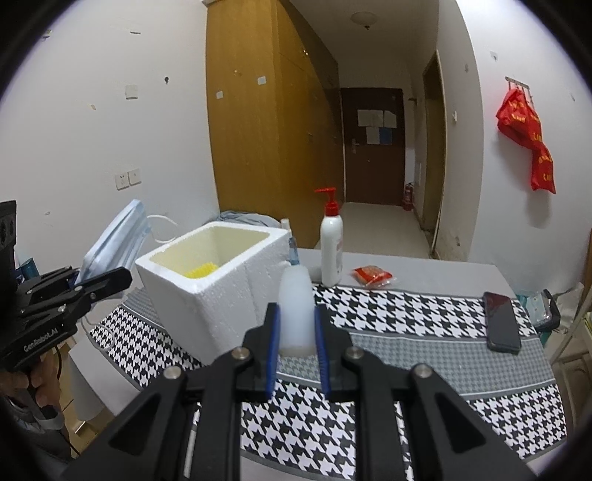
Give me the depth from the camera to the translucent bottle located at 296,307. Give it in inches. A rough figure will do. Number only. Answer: 5
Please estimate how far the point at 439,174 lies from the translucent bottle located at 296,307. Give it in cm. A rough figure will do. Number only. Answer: 284
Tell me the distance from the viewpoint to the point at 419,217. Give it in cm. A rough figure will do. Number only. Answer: 278
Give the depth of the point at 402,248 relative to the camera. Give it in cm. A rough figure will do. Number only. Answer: 224
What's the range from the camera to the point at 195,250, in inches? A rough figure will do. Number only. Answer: 14
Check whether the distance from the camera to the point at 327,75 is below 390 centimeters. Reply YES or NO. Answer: YES
